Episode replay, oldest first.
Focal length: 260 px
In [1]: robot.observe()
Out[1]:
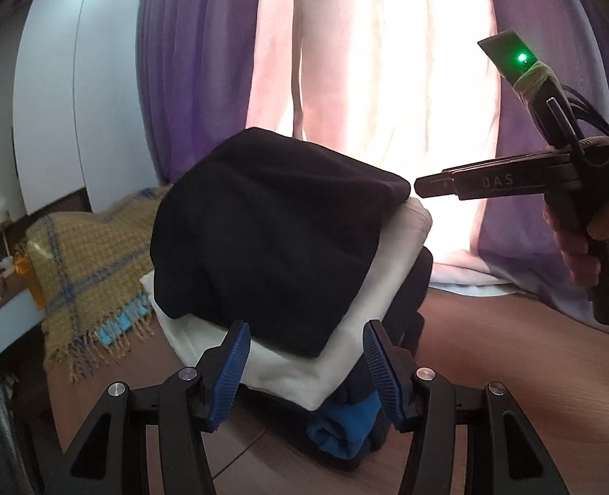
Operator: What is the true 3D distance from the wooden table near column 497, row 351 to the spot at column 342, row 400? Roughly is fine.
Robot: 26 centimetres
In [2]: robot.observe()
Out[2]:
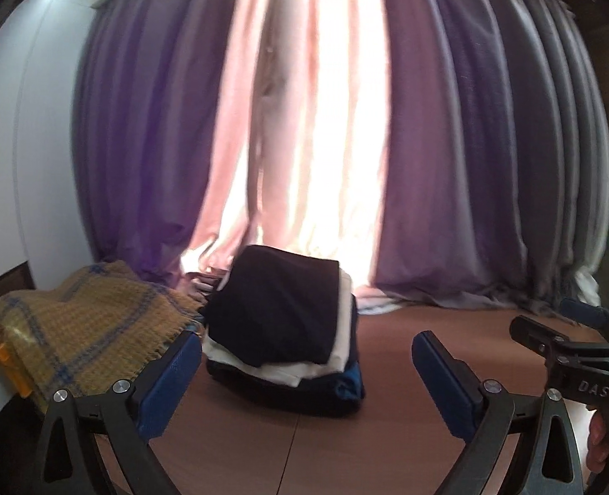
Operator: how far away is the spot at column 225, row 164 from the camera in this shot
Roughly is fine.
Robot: 53 centimetres
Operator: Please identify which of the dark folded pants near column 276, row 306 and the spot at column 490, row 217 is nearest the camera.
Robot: The dark folded pants near column 276, row 306
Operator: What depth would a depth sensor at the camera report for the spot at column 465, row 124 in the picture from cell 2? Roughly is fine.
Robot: 49 centimetres
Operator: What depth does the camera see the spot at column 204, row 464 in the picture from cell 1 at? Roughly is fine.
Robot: 4 centimetres
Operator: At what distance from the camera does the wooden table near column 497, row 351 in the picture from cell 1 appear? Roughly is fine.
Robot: 25 centimetres
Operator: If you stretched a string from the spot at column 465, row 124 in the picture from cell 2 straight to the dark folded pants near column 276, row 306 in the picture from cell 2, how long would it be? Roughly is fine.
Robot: 60 centimetres
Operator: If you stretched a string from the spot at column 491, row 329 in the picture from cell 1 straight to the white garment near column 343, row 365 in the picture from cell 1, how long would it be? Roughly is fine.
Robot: 30 centimetres
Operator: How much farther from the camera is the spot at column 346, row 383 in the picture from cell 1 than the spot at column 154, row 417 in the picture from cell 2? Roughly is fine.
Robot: 8 centimetres
